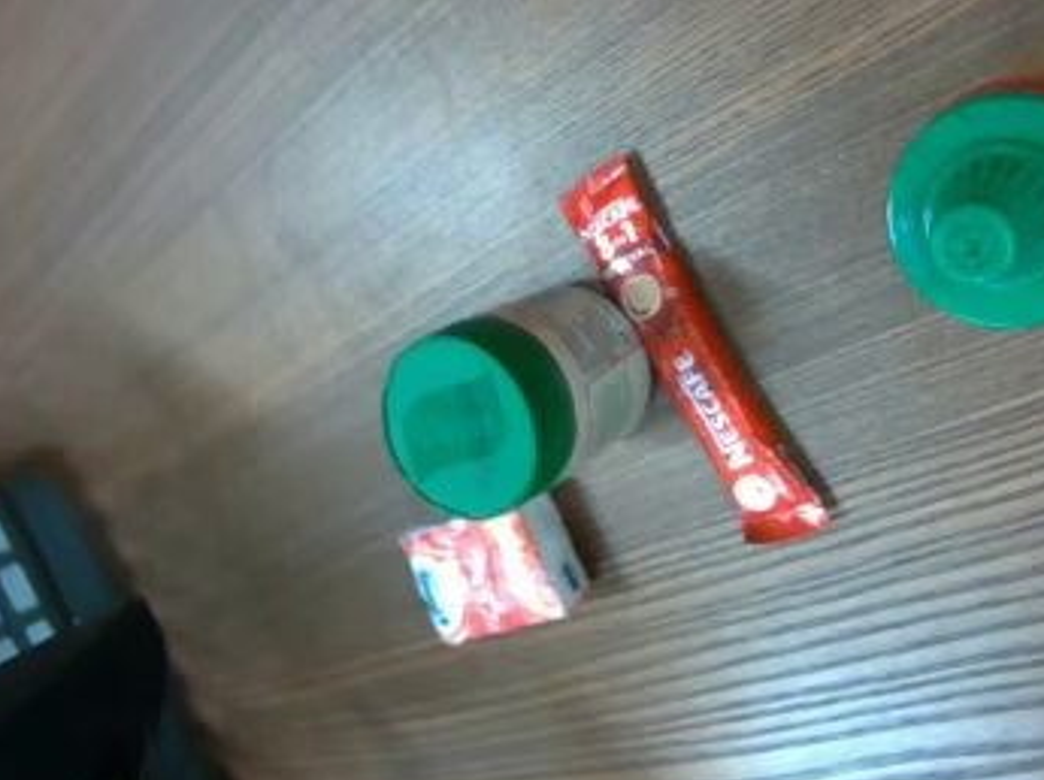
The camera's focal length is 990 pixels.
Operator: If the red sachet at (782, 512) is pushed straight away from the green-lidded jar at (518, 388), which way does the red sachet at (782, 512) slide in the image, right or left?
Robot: right
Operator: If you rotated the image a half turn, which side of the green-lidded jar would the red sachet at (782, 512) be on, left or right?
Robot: left
